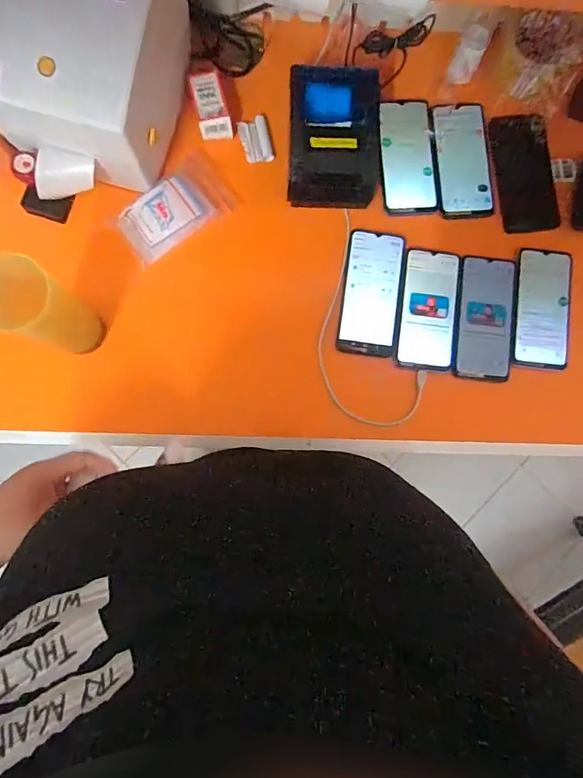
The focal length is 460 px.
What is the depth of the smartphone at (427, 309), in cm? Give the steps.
Edge pixels: (435, 251), (423, 369)
Physical size across the view ~ 15.6 cm
Size in the image = sqrt((435 - 423)**2 + (369 - 251)**2) = 119 px
Distance from the camera = focal length * physical size / size in the image = 460 * 15.6 / 119 = 60.3 cm
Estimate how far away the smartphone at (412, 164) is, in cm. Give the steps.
Edge pixels: (404, 101), (411, 214)
Physical size across the view ~ 15.5 cm
Size in the image = sqrt((411 - 404)**2 + (214 - 101)**2) = 113 px
Distance from the camera = focal length * physical size / size in the image = 460 * 15.5 / 113 = 63.1 cm
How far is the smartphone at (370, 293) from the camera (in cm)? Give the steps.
Edge pixels: (378, 232), (362, 355)
Physical size across the view ~ 16.2 cm
Size in the image = sqrt((378 - 362)**2 + (355 - 232)**2) = 124 px
Distance from the camera = focal length * physical size / size in the image = 460 * 16.2 / 124 = 60.1 cm
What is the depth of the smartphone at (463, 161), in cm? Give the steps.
Edge pixels: (457, 104), (468, 217)
Physical size across the view ~ 15.4 cm
Size in the image = sqrt((468 - 457)**2 + (217 - 104)**2) = 114 px
Distance from the camera = focal length * physical size / size in the image = 460 * 15.4 / 114 = 62.1 cm
